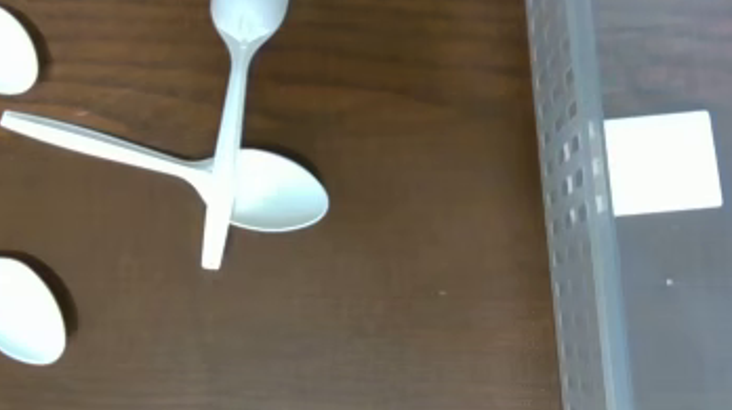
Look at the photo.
* **depth at pixel 714,15:** 348 mm
* **depth at pixel 11,371:** 302 mm
* **depth at pixel 587,26:** 254 mm
* **depth at pixel 236,200:** 313 mm
* **depth at pixel 653,5:** 347 mm
* **depth at pixel 337,93:** 334 mm
